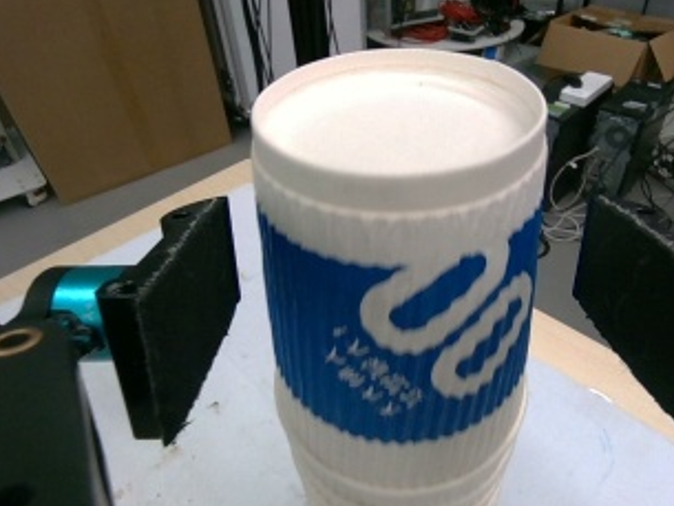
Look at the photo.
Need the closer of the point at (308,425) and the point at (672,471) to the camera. the point at (308,425)
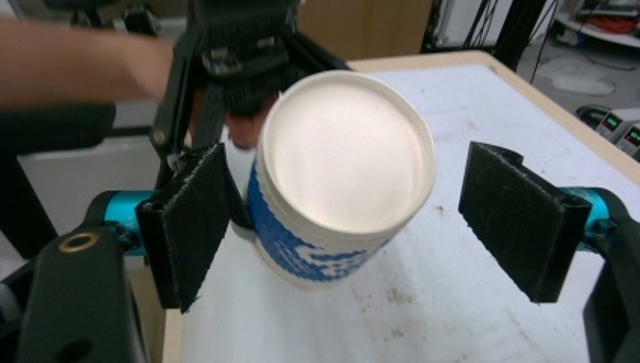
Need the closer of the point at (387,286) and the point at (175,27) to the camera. the point at (387,286)
